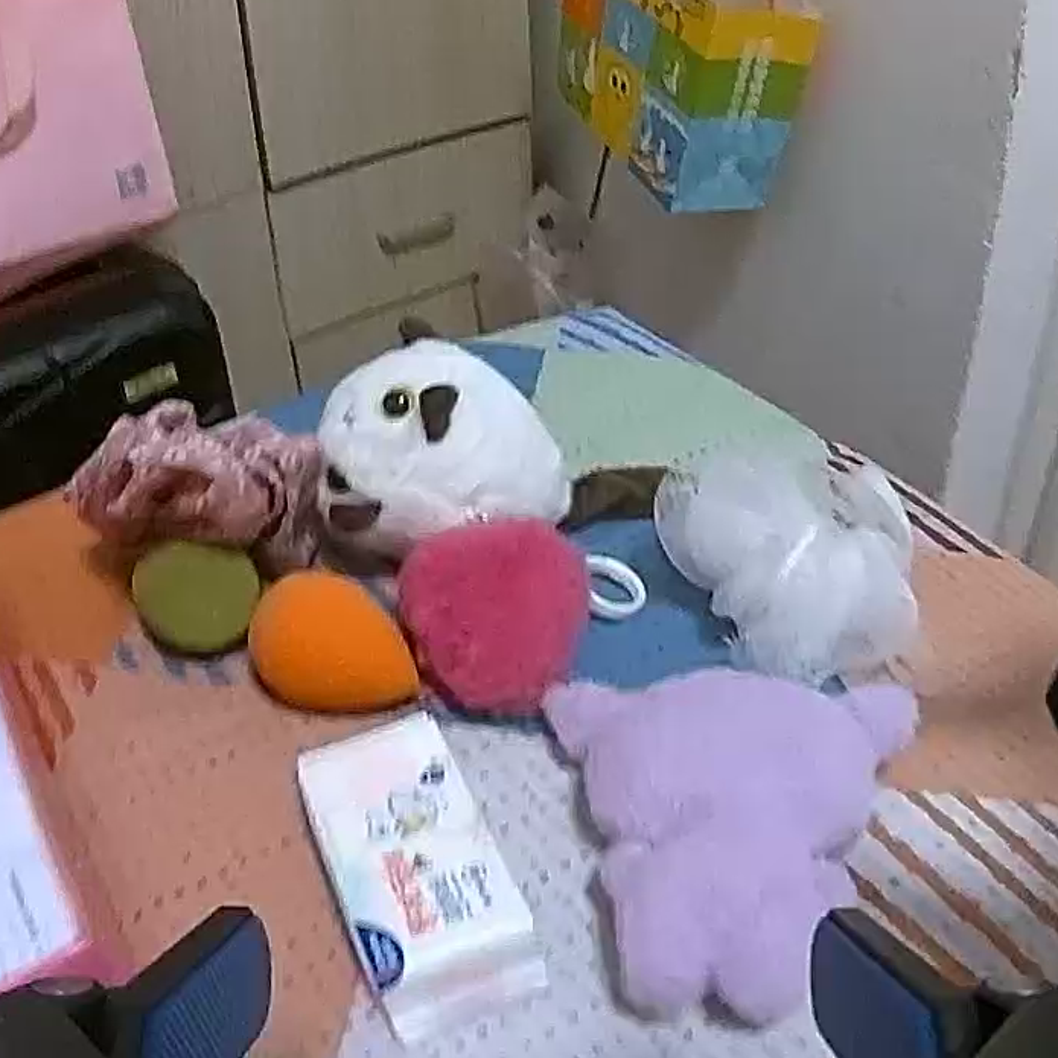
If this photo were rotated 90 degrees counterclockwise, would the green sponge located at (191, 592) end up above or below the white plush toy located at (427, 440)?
below

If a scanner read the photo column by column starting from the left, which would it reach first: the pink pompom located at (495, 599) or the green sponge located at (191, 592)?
the green sponge

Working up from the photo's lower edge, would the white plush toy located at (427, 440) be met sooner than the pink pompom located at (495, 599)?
no

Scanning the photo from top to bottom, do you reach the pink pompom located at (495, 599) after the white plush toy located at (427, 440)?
yes

